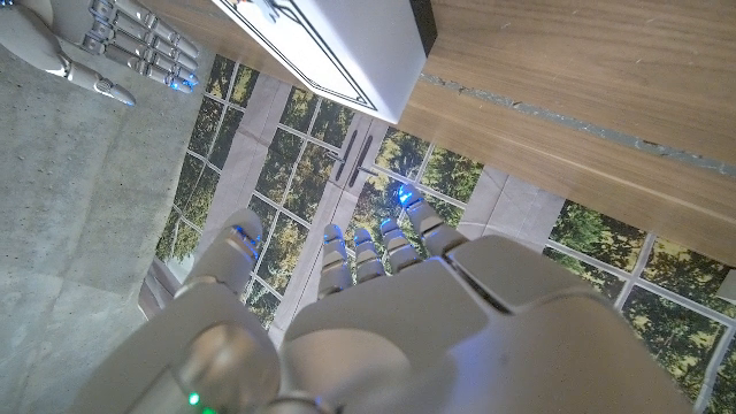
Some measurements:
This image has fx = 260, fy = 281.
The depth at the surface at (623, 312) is 0.42 m.
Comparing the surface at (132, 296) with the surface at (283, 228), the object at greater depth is the surface at (132, 296).
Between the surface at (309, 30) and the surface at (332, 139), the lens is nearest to the surface at (309, 30).
